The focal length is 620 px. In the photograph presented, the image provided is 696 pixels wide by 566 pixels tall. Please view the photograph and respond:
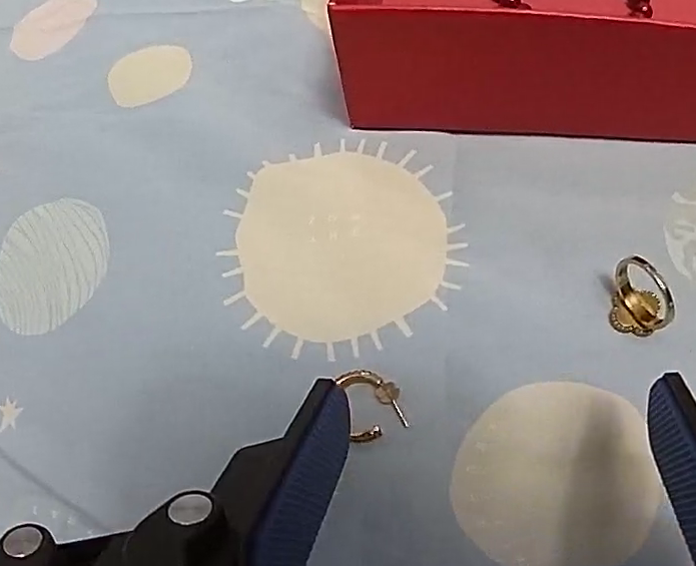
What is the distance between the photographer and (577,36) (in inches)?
5.45

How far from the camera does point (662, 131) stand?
16.5 cm

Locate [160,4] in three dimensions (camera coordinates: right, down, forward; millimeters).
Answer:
(-85, -113, 235)

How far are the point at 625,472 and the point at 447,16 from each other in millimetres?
120

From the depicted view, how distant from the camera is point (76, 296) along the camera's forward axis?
0.573 ft

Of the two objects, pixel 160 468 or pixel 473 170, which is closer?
pixel 160 468

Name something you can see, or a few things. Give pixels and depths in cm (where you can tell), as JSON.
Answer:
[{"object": "gold hoop earring", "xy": [370, 406]}, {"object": "red tray", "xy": [655, 95], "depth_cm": 15.2}, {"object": "gold ring", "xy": [640, 296]}]

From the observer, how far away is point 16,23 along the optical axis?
24.9 centimetres

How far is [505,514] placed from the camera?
13.3 cm

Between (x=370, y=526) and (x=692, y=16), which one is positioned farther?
(x=692, y=16)

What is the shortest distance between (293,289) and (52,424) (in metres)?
0.081

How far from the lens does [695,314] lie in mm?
145

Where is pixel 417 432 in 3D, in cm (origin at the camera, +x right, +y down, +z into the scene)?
(1.6, 3.6, 14.5)

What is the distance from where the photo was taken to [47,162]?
0.202 metres

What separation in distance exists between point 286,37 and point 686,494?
0.194 m

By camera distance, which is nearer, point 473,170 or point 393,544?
point 393,544

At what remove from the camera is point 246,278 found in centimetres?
16.9

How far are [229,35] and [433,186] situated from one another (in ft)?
0.345
